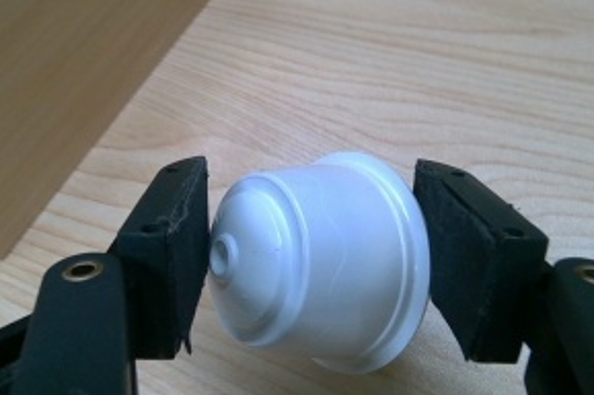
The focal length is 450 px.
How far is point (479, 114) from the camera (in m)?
0.160
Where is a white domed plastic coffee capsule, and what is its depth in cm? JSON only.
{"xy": [319, 256], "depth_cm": 7.4}
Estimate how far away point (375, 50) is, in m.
0.182
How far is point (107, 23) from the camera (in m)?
0.164
